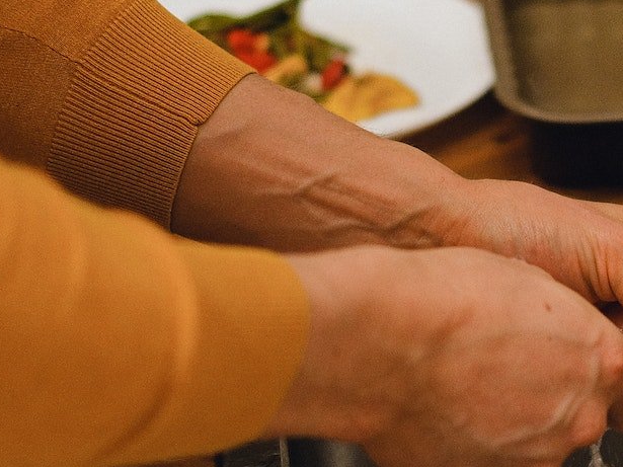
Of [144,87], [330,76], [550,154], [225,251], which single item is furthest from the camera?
[330,76]

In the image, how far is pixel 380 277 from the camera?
62 centimetres

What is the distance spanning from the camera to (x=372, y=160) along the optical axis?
88cm

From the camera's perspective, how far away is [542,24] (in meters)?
1.41

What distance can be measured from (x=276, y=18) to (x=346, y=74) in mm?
113

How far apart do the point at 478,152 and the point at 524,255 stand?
0.38m

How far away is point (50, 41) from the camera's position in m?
0.87

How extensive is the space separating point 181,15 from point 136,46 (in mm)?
682

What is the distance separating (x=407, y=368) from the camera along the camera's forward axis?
2.09 feet

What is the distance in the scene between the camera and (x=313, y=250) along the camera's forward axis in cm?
90

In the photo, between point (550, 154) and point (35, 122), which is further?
point (550, 154)

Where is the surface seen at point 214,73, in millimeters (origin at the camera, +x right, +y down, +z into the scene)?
(-52, -87, 878)

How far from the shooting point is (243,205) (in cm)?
88

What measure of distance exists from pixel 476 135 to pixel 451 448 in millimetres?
633

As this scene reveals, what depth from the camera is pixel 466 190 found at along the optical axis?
0.88 m

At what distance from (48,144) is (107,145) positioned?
0.12 ft

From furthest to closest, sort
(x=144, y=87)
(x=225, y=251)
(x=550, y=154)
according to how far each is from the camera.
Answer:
(x=550, y=154) → (x=144, y=87) → (x=225, y=251)

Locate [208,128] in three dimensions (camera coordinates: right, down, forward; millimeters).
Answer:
(-55, -57, 871)

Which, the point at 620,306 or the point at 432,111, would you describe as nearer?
the point at 620,306

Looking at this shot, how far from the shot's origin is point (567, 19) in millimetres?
1410

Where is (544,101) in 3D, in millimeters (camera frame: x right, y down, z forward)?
(190, -108, 1284)

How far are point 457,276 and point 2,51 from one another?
0.32 metres
